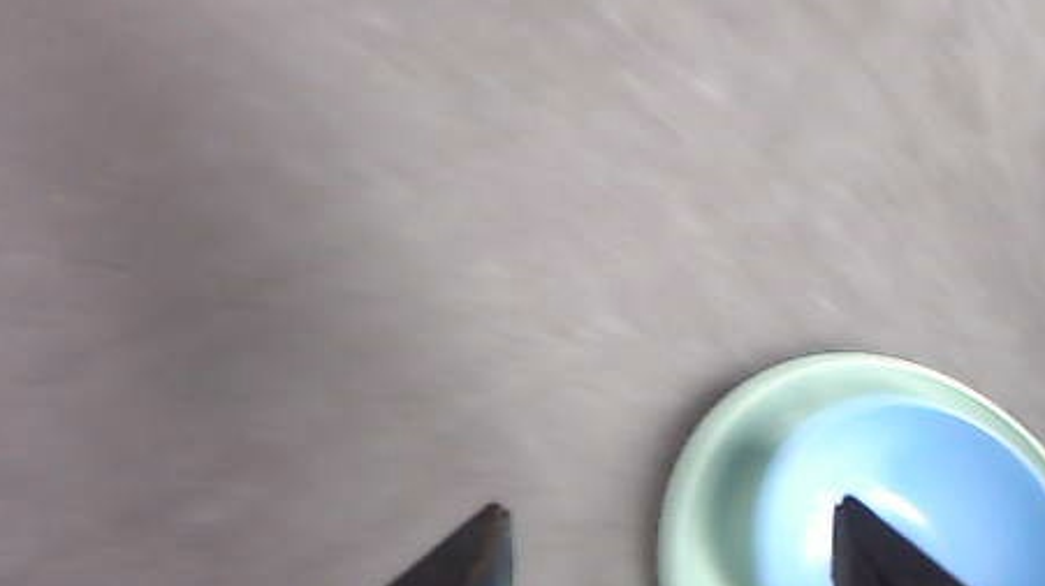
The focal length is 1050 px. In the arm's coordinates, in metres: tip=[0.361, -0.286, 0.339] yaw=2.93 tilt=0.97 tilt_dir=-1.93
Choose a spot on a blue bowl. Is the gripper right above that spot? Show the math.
Blue bowl: at (962, 522)
Where the gripper would land: below the image
Offset right in the image ≈ 0.186 m
Offset up in the image ≈ 0.125 m
Image right, in the arm's axes = (cos(yaw), sin(yaw)) = (cos(2.93), sin(2.93)) = (-0.978, 0.210)
Image up, in the arm's axes = (-sin(yaw), cos(yaw)) = (-0.210, -0.978)
Move = offset right × image right + offset up × image up = 0.186 × (-0.978, 0.210) + 0.125 × (-0.210, -0.978) = (-0.208, -0.083) m
New position = tip + move = (0.361, -0.286) + (-0.208, -0.083) = (0.153, -0.369) m
Distance to move = √((-0.208)² + (-0.083)²) = 0.224 m
Lined up (within 0.02 m)? 0.224 ≥ 0.02, so no
